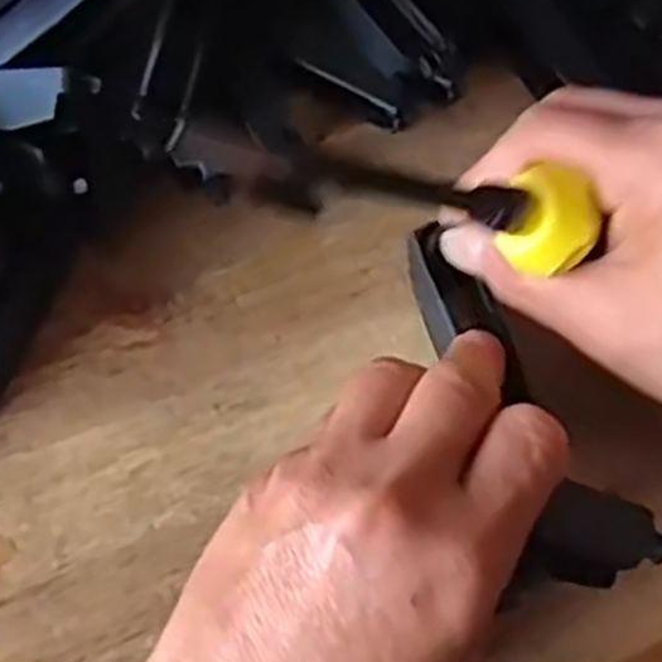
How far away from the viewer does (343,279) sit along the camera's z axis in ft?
1.043

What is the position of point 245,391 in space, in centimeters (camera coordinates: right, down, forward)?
(-2.6, 1.8, 30.0)

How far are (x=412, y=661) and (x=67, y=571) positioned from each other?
0.107m

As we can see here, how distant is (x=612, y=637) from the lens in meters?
0.277

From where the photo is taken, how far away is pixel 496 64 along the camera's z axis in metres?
0.356

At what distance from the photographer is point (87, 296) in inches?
12.09

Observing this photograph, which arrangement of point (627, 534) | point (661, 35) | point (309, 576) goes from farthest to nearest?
point (661, 35) → point (627, 534) → point (309, 576)

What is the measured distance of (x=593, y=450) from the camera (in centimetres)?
29.3

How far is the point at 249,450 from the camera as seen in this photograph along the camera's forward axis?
0.291 meters

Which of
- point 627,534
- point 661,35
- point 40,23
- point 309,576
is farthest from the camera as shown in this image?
point 661,35

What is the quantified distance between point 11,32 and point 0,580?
0.524 feet

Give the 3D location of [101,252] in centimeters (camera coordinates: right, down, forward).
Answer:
(-7.2, -2.5, 31.4)

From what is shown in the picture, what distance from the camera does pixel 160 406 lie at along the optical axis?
0.969 ft

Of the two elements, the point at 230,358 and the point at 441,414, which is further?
the point at 230,358

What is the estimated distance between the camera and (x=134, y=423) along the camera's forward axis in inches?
11.51

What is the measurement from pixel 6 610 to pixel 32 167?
0.411ft

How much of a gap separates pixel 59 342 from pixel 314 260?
83 mm

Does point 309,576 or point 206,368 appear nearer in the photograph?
point 309,576

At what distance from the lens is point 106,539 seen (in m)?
0.277

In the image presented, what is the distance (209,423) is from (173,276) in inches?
1.98

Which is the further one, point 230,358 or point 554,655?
point 230,358

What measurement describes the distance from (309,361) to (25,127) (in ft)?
0.358

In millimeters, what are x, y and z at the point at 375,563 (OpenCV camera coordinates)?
(9, 47, 210)
